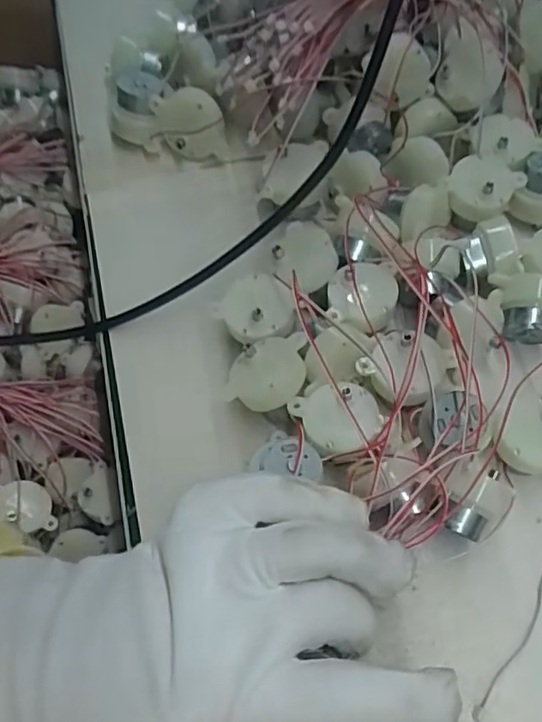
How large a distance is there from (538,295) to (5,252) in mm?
354

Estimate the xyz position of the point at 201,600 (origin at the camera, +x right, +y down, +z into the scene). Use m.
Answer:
(-0.023, 0.081, 0.198)

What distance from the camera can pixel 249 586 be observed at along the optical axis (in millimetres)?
199

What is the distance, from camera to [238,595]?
0.648ft

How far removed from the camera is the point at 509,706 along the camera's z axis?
0.695 ft

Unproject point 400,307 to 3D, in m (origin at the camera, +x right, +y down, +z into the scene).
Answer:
(0.065, -0.025, 0.298)

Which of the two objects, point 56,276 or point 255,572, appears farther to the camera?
point 56,276

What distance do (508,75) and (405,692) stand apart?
301 millimetres

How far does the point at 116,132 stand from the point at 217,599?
0.865 ft

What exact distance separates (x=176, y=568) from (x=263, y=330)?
0.369ft

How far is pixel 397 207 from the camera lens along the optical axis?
0.998 feet

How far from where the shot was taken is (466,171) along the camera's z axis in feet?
1.03

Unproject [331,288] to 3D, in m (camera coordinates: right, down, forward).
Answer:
(0.029, -0.032, 0.285)

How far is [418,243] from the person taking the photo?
0.28 metres

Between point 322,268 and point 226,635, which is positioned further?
point 322,268

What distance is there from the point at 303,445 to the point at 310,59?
0.614 ft

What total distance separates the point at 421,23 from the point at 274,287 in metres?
0.18

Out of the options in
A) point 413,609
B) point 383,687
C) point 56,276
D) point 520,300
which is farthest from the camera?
point 56,276

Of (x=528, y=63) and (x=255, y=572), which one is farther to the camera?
(x=528, y=63)

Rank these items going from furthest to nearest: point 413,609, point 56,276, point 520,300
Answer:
point 56,276, point 520,300, point 413,609

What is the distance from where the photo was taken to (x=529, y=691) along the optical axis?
21.3 cm

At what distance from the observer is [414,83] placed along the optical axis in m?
0.32

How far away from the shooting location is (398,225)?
298 millimetres
